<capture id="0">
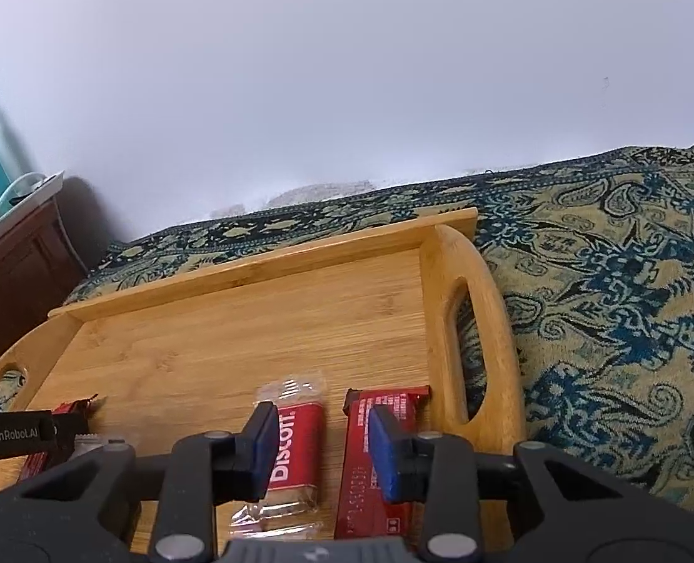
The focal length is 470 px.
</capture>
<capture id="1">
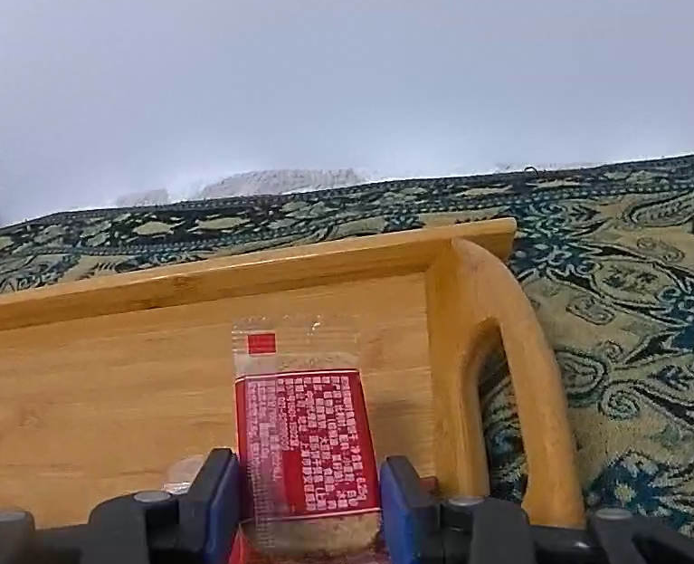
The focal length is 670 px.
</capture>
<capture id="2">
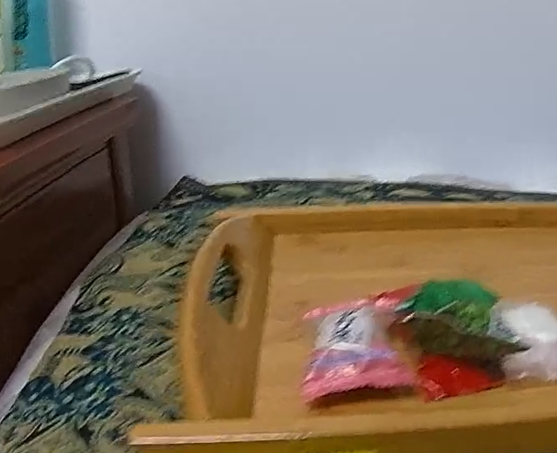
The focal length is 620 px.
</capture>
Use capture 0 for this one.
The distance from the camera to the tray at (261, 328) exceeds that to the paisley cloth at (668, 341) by 9.3 cm.
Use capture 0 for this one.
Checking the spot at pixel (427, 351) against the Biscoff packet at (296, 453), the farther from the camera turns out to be the spot at pixel (427, 351).
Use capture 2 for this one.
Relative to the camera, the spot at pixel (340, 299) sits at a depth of 34.7 cm.
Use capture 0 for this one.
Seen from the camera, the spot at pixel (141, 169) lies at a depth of 56.5 cm.
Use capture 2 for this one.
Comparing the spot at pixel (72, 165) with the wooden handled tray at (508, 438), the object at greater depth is the spot at pixel (72, 165).
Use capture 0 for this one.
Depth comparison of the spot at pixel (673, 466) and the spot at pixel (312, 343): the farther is the spot at pixel (312, 343).
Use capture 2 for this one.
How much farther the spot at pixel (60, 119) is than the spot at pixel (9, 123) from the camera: 9.2 cm.
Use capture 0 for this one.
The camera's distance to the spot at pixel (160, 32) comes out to 45.5 cm.
